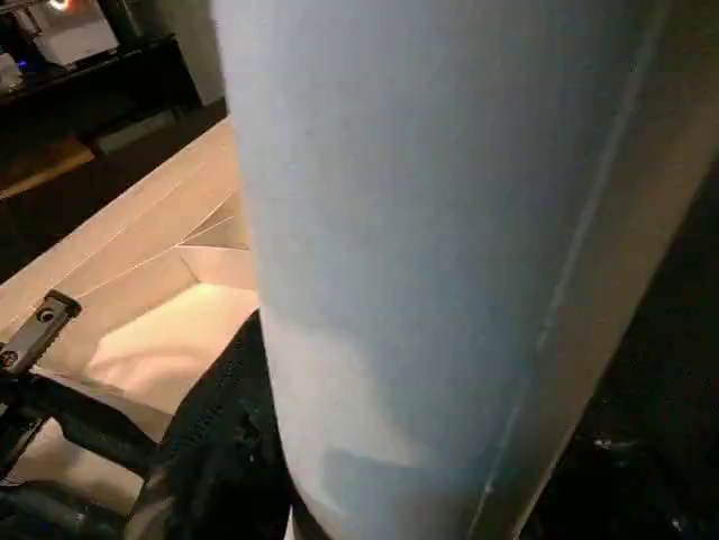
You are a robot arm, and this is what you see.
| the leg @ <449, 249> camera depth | 4.6 cm |
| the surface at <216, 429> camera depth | 6.8 cm |
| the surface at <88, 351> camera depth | 30.4 cm |
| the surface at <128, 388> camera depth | 27.5 cm |
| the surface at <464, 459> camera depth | 6.0 cm |
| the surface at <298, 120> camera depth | 4.5 cm |
